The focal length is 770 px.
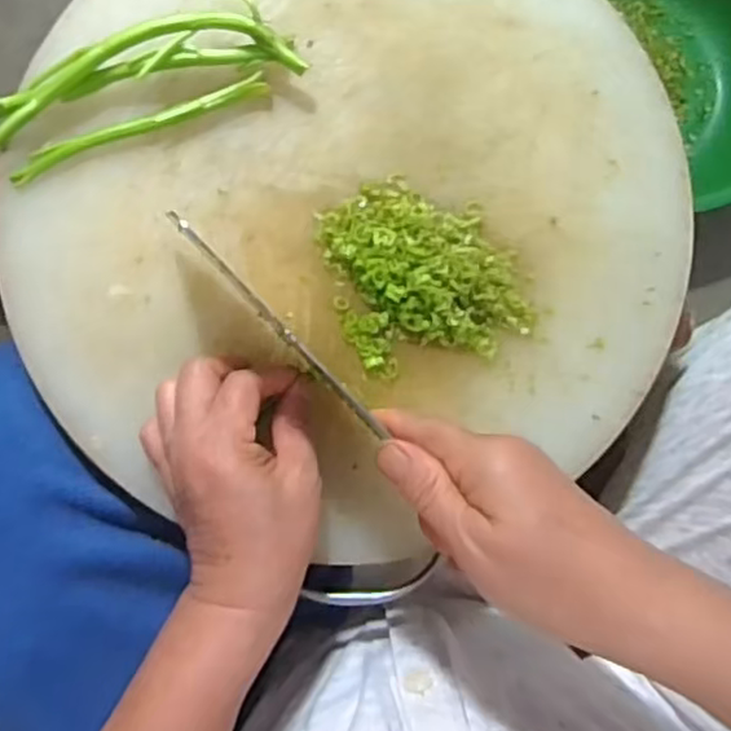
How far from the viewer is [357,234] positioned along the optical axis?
40.4cm

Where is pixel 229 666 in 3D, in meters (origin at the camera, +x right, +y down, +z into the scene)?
(-0.061, 0.129, 0.355)

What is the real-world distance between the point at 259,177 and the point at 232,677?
0.811ft

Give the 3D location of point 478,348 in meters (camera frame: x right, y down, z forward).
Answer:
(0.059, -0.012, 0.416)

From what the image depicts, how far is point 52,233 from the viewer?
1.319 ft

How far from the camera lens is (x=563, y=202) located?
419 mm

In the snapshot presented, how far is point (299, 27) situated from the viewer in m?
0.415

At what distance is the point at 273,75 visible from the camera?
1.352 ft

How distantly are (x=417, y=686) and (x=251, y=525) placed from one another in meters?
0.123

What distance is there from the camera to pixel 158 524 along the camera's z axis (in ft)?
1.385

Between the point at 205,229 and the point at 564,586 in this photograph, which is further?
the point at 205,229

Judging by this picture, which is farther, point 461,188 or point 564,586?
point 461,188

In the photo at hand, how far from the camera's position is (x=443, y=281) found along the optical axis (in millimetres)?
404

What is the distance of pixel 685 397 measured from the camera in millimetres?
463

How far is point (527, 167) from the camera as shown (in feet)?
1.379

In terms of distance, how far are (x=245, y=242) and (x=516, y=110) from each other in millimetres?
168

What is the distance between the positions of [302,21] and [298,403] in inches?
8.44

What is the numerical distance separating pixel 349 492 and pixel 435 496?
0.330 feet

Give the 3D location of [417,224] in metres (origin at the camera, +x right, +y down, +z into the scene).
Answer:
(0.027, -0.078, 0.406)

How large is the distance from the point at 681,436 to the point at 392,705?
0.716 feet
